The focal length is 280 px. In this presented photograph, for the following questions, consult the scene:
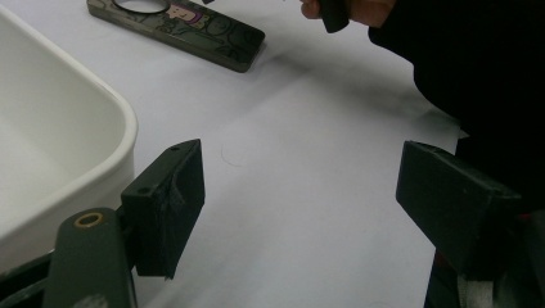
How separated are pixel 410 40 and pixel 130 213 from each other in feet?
0.93

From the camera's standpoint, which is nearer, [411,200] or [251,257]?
[411,200]

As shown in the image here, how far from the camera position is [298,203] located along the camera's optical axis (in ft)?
0.65

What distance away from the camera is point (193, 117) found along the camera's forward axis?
221 millimetres

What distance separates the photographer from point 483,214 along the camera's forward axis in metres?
0.07

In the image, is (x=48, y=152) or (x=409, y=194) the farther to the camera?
(x=48, y=152)

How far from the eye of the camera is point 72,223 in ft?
0.20

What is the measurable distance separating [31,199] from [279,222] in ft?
0.46

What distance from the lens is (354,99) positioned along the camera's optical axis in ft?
0.99

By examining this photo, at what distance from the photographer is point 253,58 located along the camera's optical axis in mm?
285

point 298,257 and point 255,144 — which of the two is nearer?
point 298,257

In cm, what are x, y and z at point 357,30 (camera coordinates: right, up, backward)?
(12.9, 18.7, -41.8)

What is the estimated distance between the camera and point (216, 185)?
189 millimetres

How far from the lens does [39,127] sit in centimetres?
14.5

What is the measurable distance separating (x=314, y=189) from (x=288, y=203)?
1.03 inches

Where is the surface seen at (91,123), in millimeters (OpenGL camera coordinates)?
(-67, 11, -104)

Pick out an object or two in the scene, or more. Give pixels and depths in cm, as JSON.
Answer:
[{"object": "case", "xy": [193, 28], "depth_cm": 28.0}]

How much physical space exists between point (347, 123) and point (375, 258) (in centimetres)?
13.2
